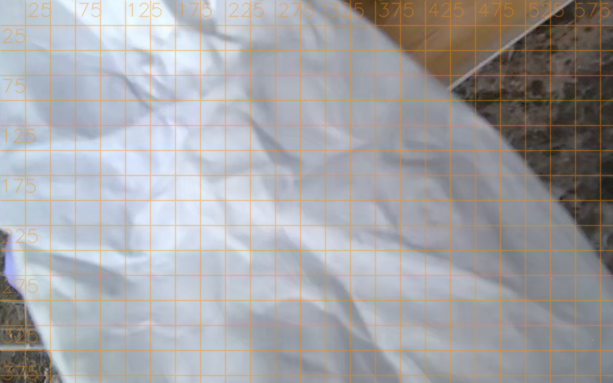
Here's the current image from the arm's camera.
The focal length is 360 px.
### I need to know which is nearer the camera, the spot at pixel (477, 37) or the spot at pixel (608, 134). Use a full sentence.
Of the spot at pixel (477, 37) and the spot at pixel (608, 134), the camera is closer to the spot at pixel (608, 134).

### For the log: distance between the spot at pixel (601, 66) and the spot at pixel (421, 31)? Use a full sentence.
distance from the spot at pixel (601, 66) to the spot at pixel (421, 31) is roughly 63 millimetres

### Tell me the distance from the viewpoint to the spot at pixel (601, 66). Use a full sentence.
The camera's distance to the spot at pixel (601, 66) comes out to 123 millimetres.

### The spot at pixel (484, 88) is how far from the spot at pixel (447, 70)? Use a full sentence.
distance from the spot at pixel (447, 70) to the spot at pixel (484, 88) is roughly 16 millimetres

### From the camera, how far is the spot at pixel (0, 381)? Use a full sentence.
In camera coordinates, the spot at pixel (0, 381) has a depth of 234 millimetres.

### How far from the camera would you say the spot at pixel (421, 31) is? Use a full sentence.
The depth of the spot at pixel (421, 31) is 147 millimetres.

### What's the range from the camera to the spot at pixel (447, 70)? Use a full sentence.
The estimated depth of the spot at pixel (447, 70) from the camera is 140 millimetres.

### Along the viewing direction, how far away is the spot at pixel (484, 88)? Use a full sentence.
The spot at pixel (484, 88) is at a depth of 141 millimetres.

